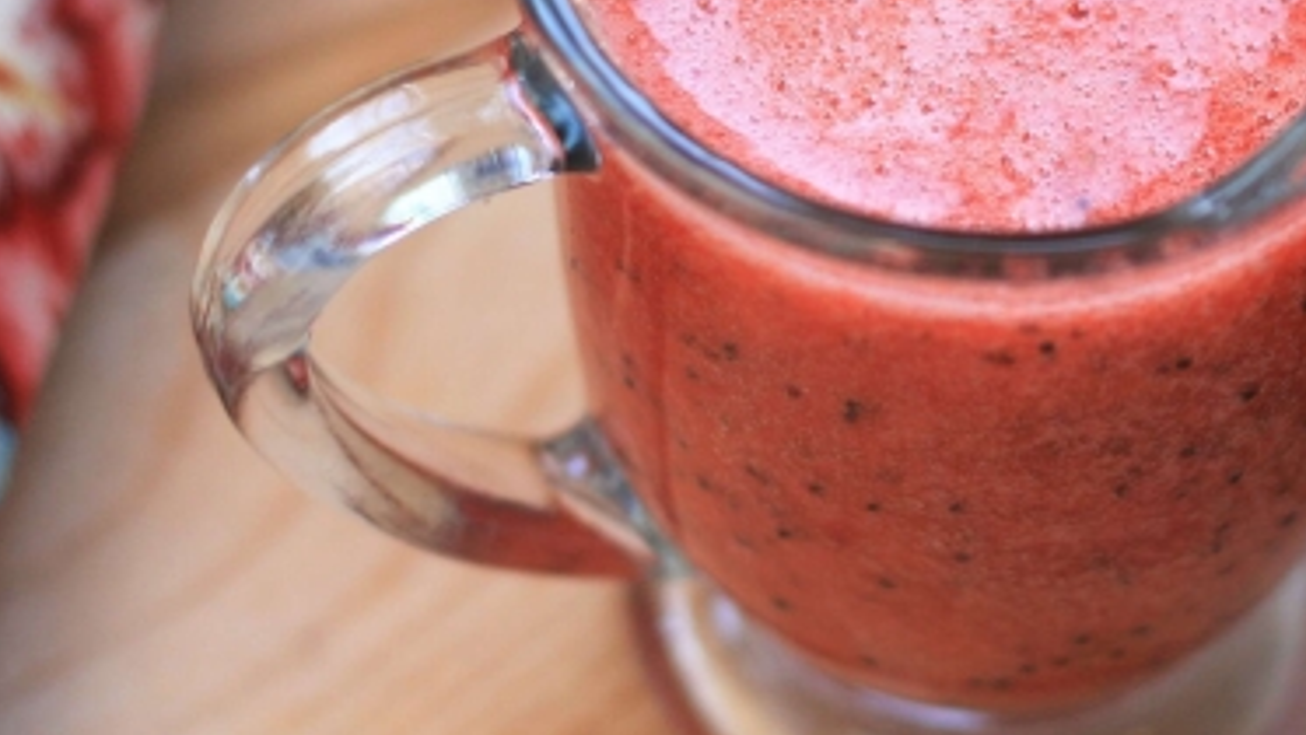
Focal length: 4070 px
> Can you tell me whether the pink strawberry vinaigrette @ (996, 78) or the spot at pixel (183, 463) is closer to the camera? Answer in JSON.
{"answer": "pink strawberry vinaigrette @ (996, 78)"}
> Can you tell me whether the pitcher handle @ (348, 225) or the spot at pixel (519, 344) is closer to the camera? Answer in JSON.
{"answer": "pitcher handle @ (348, 225)"}
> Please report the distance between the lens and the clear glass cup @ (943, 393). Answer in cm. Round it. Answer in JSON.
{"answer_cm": 29}
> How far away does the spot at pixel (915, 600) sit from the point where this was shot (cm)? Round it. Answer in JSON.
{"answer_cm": 32}
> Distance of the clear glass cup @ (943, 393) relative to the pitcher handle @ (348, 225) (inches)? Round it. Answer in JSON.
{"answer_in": 2}
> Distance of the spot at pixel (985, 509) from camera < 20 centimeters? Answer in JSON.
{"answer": false}
